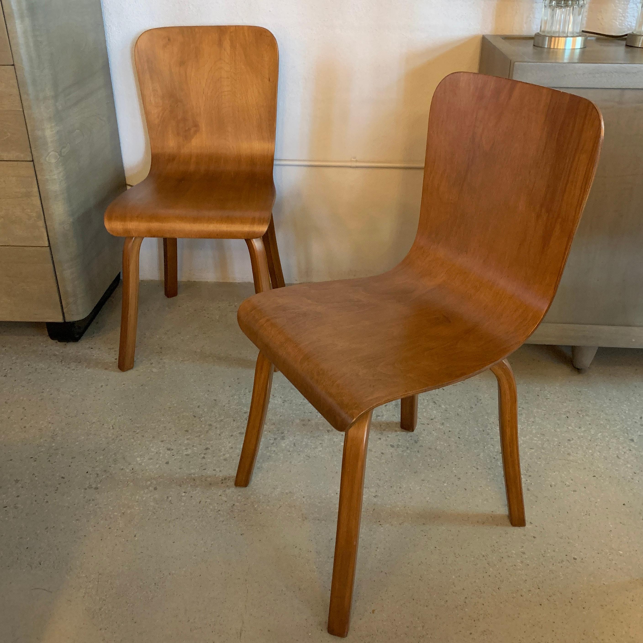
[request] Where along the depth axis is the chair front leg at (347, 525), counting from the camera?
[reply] roughly 5.1 ft
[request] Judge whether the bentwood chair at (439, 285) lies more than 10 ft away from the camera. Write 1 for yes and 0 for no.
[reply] 0
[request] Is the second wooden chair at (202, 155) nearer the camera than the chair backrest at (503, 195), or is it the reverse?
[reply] the chair backrest
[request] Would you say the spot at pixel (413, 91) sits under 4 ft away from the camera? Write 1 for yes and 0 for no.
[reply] 0
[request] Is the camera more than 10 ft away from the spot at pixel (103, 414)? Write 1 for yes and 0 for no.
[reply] 0
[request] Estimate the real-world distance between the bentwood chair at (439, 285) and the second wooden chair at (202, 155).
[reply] roughly 2.6 ft
